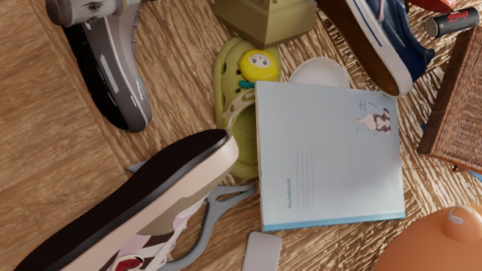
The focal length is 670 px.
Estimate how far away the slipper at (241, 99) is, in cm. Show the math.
Edges: (270, 47), (239, 179)
Physical size across the view ≈ 17.2 cm
Size in the image = √((270 − 239)² + (179 − 47)²) = 136 px
Depth = focal length × physical size / size in the image = 670 × 17.2 / 136 = 84.7 cm
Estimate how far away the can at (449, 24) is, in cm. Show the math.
Edges: (425, 30), (479, 14)
Physical size across the view ≈ 8.5 cm
Size in the image = √((479 − 425)² + (30 − 14)²) = 56 px
Depth = focal length × physical size / size in the image = 670 × 8.5 / 56 = 101.7 cm
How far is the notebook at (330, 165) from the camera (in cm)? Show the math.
Edges: (257, 154), (400, 154)
Physical size across the view ≈ 18.6 cm
Size in the image = 400 − 257 = 143 px
Depth = focal length × physical size / size in the image = 670 × 18.6 / 143 = 87.1 cm
